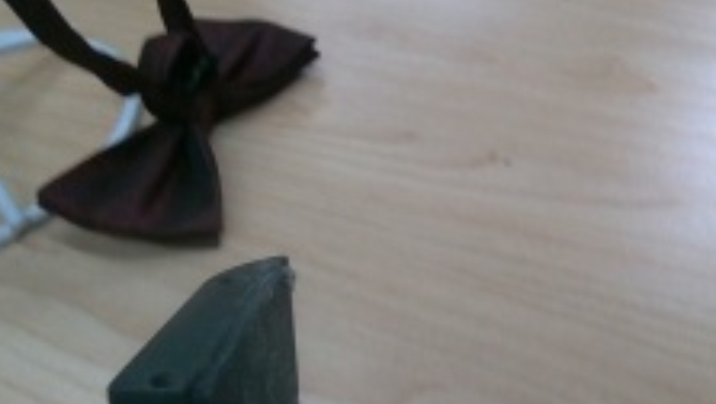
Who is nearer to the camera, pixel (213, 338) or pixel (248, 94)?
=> pixel (213, 338)
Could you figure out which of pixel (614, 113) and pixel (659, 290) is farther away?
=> pixel (614, 113)
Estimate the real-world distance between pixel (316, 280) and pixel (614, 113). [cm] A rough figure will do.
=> 13 centimetres
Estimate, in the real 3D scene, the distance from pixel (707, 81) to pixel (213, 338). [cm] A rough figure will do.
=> 25 centimetres
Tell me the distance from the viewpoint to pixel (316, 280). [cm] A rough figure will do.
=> 22 centimetres
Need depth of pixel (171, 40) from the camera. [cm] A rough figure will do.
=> 26 centimetres
